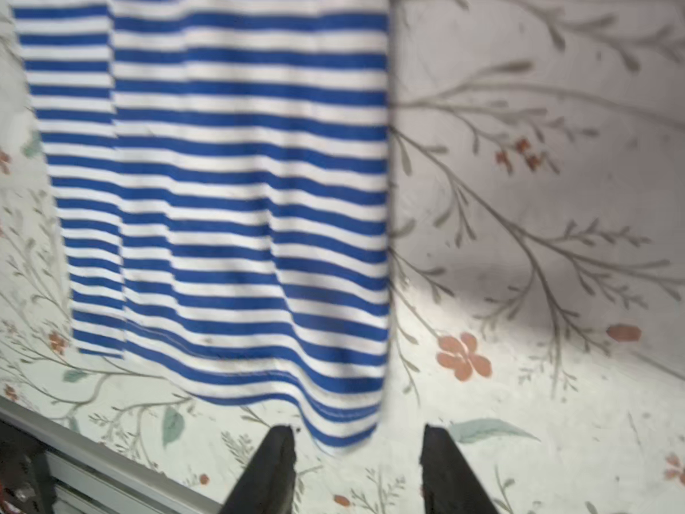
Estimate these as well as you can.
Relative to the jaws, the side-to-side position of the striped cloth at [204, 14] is 49 millimeters to the left.
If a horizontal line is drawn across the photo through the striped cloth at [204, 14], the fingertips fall below it.
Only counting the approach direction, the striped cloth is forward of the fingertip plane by 81 millimeters.
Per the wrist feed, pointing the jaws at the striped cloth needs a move up.
